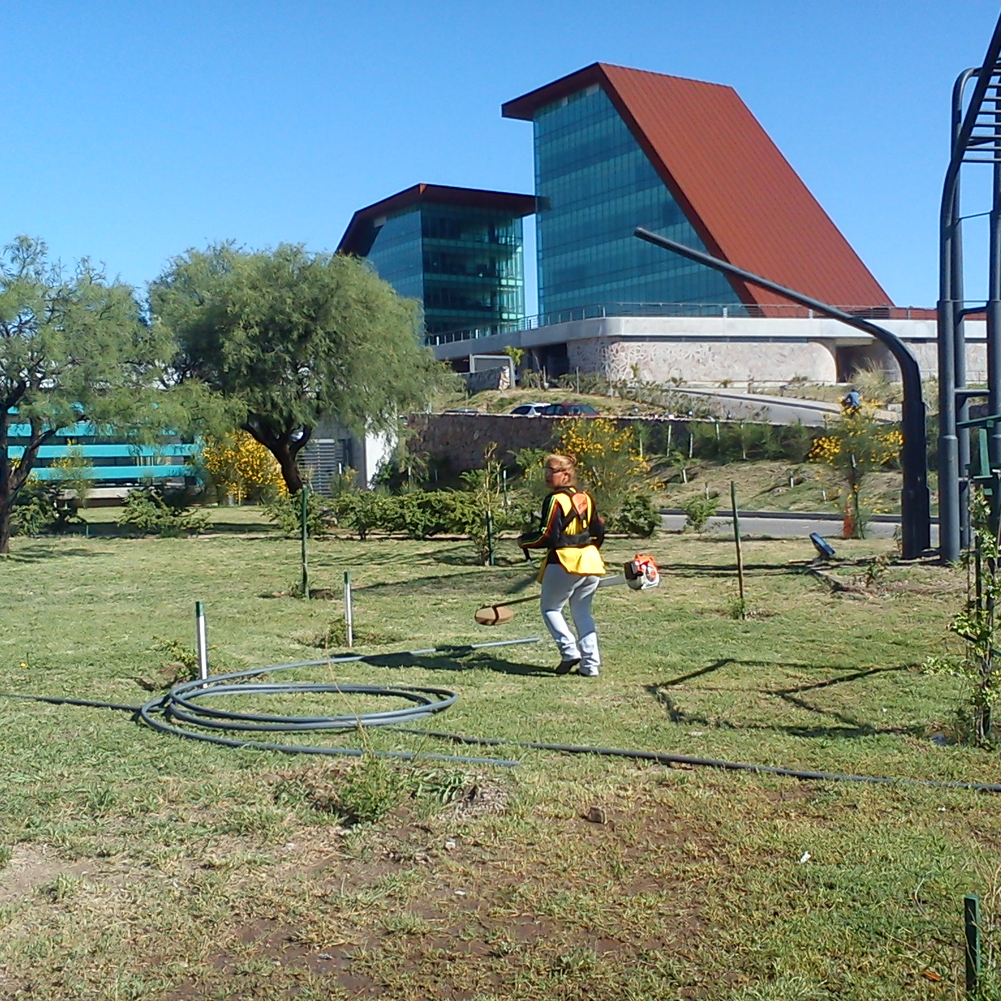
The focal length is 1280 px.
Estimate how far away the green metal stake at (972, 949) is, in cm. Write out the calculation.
Endpoints: (971, 894), (973, 993)
Actual size: about 26.1 cm
Size in the image = sqrt((973 - 971)^2 + (993 - 894)^2) = 99 px
Distance = focal length * actual size / size in the image = 1280 * 26.1 / 99 = 337.5 cm
